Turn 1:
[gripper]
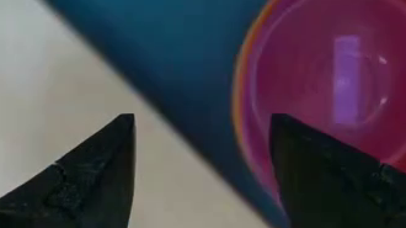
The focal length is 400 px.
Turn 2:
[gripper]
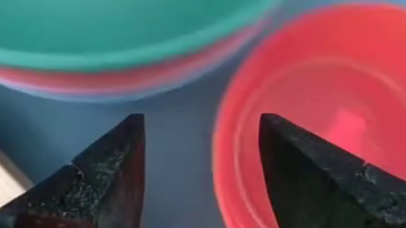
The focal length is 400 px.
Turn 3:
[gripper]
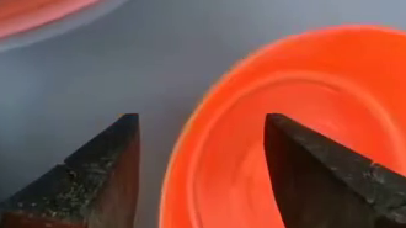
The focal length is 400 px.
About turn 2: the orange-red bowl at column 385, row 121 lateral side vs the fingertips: right
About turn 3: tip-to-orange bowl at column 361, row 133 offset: 5.6 cm to the right / 1.3 cm down / 2.3 cm forward
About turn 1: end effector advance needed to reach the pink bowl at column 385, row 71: 7.5 cm
